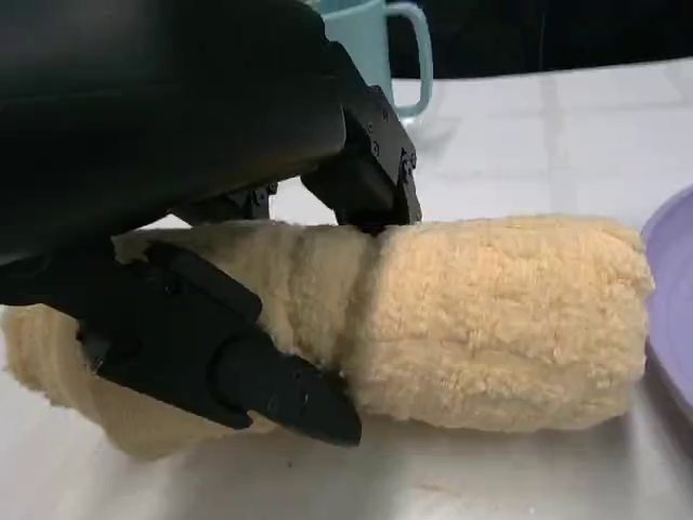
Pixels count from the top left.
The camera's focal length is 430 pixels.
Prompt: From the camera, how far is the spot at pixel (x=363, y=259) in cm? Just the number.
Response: 11.6

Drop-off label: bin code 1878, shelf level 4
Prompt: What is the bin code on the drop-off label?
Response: The bin code is 1878.

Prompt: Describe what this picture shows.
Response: A black robotic gripper is holding a rolled-up, fluffy yellowish cloth over a white surface, with a light blue mug behind it and a purple dish at the right edge.

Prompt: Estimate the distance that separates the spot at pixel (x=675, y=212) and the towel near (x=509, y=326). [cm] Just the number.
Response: 11.4

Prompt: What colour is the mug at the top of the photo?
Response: Light blue

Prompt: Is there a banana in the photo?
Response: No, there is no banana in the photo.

